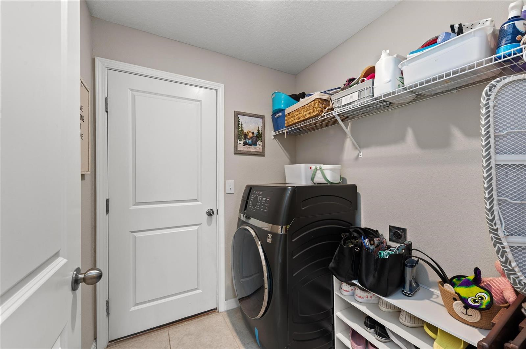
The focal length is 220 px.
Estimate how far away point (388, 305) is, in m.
1.255
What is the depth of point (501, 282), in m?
0.920
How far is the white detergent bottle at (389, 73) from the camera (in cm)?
129.0
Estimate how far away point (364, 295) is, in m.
1.329
